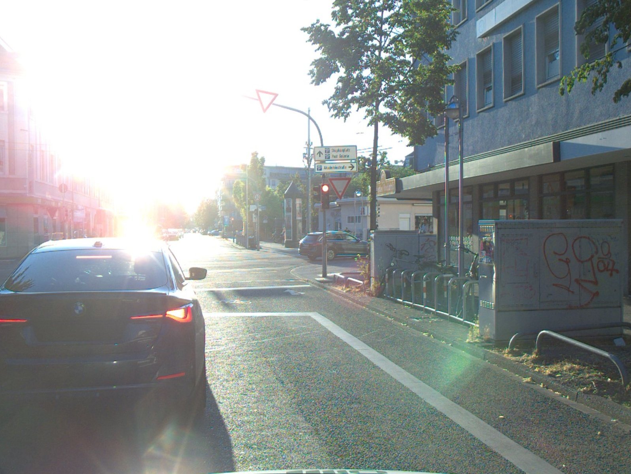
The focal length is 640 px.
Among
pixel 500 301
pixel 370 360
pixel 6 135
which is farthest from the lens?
pixel 6 135

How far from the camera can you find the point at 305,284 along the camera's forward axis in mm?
19309

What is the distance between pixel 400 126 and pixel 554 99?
395 centimetres

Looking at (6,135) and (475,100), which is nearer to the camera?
(475,100)

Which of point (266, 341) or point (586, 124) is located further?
point (586, 124)

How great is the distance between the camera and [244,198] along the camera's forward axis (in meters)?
58.7

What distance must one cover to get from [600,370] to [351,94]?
10518 millimetres

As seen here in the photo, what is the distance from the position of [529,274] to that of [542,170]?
7.44m

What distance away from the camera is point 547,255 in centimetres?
902

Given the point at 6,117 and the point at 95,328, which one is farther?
the point at 6,117

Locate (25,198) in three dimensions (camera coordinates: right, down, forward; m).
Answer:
(-18.25, -2.34, 39.78)

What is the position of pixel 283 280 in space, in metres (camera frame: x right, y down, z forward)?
(-1.06, 1.36, 20.99)

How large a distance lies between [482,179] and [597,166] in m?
4.38

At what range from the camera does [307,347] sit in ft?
28.7

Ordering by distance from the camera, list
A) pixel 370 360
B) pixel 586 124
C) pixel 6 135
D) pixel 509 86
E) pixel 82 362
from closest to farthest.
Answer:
pixel 82 362 → pixel 370 360 → pixel 586 124 → pixel 509 86 → pixel 6 135

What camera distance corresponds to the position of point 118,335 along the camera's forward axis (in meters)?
4.56

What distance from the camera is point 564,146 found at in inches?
518

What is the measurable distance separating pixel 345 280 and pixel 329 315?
8052 millimetres

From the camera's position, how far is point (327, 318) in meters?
11.6

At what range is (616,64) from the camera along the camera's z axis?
6974 mm

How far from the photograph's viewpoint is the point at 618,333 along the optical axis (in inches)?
365

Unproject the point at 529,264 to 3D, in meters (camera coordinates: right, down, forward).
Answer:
(2.99, 0.37, 8.96)

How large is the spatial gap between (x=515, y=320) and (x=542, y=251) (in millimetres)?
1008
